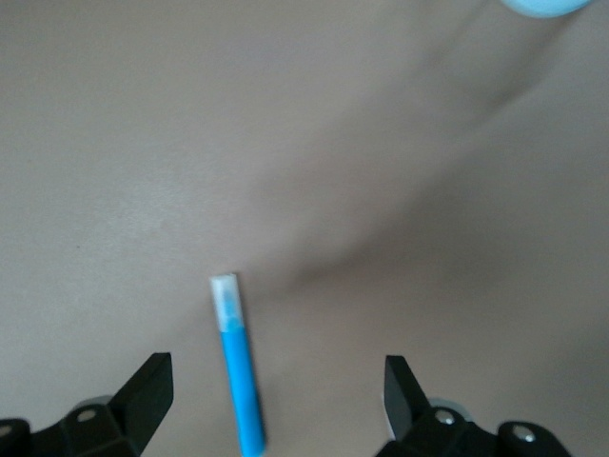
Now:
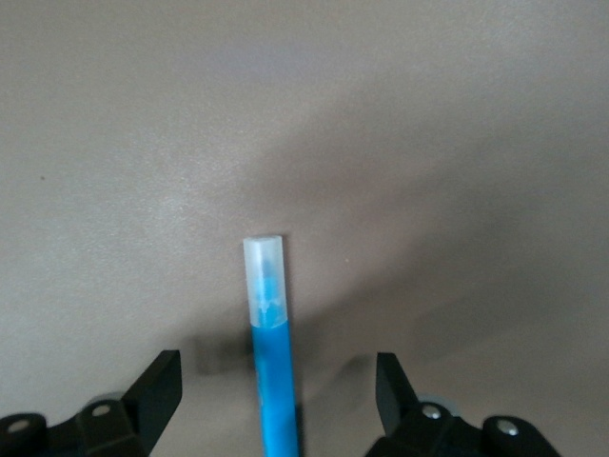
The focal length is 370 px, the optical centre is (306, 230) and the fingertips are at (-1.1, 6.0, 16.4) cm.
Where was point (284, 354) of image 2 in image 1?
[243, 351]
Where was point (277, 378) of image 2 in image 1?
[240, 367]
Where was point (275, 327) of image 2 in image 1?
[235, 332]
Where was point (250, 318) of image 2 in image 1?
[219, 327]
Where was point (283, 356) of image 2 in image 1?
[242, 352]
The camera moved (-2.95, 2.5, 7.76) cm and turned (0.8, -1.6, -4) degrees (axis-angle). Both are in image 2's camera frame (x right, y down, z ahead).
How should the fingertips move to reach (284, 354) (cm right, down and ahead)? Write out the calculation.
In image 1: (243, 351)
Lens distortion: small
Without the rotation = (243, 351) rotated by (-0.8, 1.6, 4) degrees = (245, 352)
Shift in x = 245 - 284 = -39 px
Pixels from centre = 245 - 306 = -61 px
Depth = (focal length * move right - pixels from centre * move ahead) / shift = (370 * (-2.95) - (-61) * 7.76) / (-39) = (-1091.5 - (-473.36)) / (-39) = -618.14 / (-39) = 15.8 cm
Right of the camera = (x - centre x) * depth / focal length = (284 - 306) * 15.8 / 370 = -0.9 cm
Down from the camera = (y - centre y) * depth / focal length = (354 - 230) * 15.8 / 370 = 5.3 cm
Offset = (right, down, depth) - fingertips = (-0.9, 5.3, 15.8) - (-1.1, 6.0, 16.4) = (0.2, -0.7, -0.6) cm
Between the fingers? yes
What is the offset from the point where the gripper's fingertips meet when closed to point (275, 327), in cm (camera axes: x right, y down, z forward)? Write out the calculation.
In image 1: (235, 332)
Lens distortion: small
Without the rotation = (235, 332) rotated by (-0.8, 1.6, 4) degrees = (238, 332)
Shift in x = 238 - 275 = -37 px
Pixels from centre = 238 - 306 = -68 px
Depth = (focal length * move right - pixels from centre * move ahead) / shift = (370 * (-2.95) - (-68) * 7.76) / (-37) = (-1091.5 - (-527.68)) / (-37) = -563.82 / (-37) = 15.2 cm
Right of the camera = (x - centre x) * depth / focal length = (275 - 306) * 15.2 / 370 = -1.3 cm
Down from the camera = (y - centre y) * depth / focal length = (327 - 230) * 15.2 / 370 = 4.0 cm
Offset = (right, down, depth) - fingertips = (-1.3, 4.0, 15.2) - (-1.1, 6.0, 16.4) = (-0.2, -2.0, -1.2) cm
Between the fingers? no
